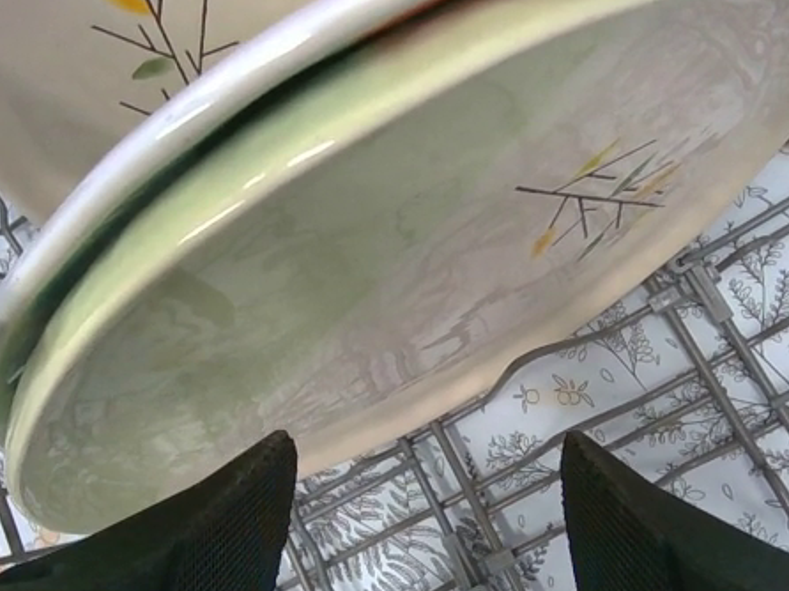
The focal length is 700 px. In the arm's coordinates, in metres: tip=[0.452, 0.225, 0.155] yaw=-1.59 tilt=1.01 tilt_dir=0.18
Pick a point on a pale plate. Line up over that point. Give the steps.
Pale plate: at (556, 73)
Going straight down, the gripper lands at: (533, 438)
Error right in the image ≈ 0.035 m
Error up in the image ≈ 0.058 m
Image right, in the arm's axes = (cos(yaw), sin(yaw)) = (cos(-1.59), sin(-1.59)) = (-0.019, -1.000)
Image up, in the arm's axes = (-sin(yaw), cos(yaw)) = (1.000, -0.019)
Move = error right * image right + error up * image up = 0.035 * (-0.019, -1.000) + 0.058 * (1.000, -0.019) = (0.057, -0.036) m
Target = tip + move = (0.452, 0.225) + (0.057, -0.036) = (0.509, 0.189) m
Distance to move = sqrt(0.057^2 + (-0.036)^2) = 0.067 m
Lined up already (within 0.02 m)? 0.067 >= 0.02, so no
